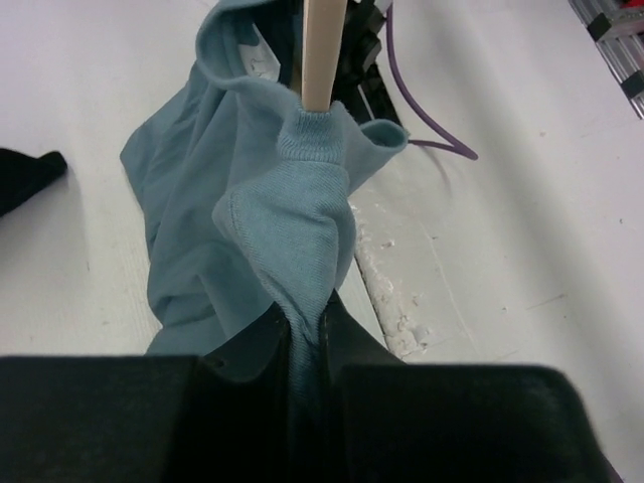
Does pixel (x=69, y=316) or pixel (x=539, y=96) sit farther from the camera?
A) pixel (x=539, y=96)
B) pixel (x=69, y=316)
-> A) pixel (x=539, y=96)
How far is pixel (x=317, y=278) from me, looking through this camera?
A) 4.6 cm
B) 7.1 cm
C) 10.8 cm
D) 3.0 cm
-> C) 10.8 cm
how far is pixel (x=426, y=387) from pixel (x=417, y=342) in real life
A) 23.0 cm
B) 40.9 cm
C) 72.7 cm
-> B) 40.9 cm
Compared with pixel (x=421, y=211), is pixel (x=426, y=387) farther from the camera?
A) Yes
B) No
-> B) No
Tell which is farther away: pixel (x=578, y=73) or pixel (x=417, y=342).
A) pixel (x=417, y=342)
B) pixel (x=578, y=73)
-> B) pixel (x=578, y=73)
